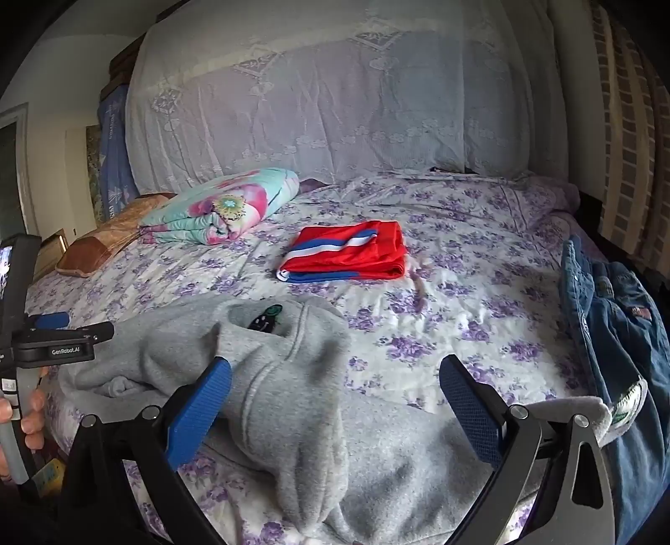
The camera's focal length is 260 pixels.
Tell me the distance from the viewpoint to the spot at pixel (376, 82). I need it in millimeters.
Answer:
About 645 mm from the camera.
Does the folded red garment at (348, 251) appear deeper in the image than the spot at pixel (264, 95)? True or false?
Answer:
false
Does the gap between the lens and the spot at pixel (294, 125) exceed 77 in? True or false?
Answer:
false
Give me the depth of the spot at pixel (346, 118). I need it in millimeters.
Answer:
Close to 744 mm.
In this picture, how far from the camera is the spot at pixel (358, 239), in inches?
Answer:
That's 18.7 in.
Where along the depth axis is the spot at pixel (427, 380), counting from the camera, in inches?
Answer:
It's roughly 9.7 in from the lens.
